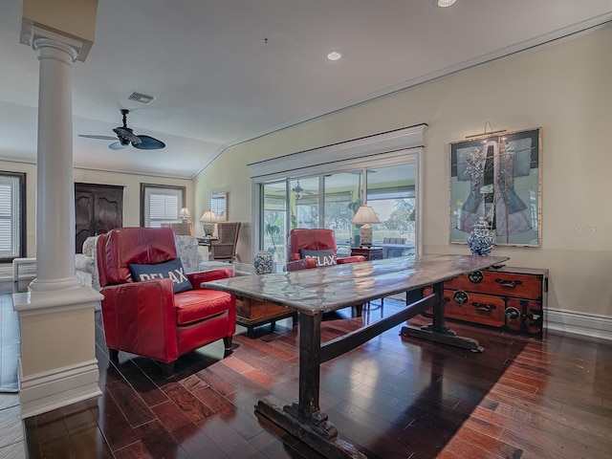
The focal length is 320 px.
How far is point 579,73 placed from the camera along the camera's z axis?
3.19 metres

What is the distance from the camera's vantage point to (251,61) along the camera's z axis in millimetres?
3820

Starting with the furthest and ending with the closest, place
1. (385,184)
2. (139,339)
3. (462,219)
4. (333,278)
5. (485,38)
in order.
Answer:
1. (385,184)
2. (462,219)
3. (485,38)
4. (139,339)
5. (333,278)

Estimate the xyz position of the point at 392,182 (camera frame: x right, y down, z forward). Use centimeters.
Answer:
(127, -70, 474)

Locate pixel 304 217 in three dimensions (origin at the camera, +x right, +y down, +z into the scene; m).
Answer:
(-0.03, -0.23, 6.23)

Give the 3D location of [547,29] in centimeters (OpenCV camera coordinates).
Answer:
(237, -197, 316)

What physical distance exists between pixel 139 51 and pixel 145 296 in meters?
2.87

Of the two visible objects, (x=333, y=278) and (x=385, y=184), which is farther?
(x=385, y=184)

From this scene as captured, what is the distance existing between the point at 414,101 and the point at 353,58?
1141 millimetres

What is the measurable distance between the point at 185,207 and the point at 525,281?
8.47m

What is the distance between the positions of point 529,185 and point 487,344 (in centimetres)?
180

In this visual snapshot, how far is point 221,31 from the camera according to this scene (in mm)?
3215

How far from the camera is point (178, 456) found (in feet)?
5.01

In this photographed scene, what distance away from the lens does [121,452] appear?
1.55 m

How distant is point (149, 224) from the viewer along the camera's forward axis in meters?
8.80

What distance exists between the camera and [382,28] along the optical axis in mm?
3152

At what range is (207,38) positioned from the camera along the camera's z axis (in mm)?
3344

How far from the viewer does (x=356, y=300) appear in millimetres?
1396

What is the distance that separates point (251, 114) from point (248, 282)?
15.0ft

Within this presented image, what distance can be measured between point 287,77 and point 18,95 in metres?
4.31

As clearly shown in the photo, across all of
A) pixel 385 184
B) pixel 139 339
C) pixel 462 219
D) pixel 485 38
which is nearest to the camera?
pixel 139 339

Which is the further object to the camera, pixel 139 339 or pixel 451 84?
pixel 451 84

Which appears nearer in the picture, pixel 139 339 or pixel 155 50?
pixel 139 339
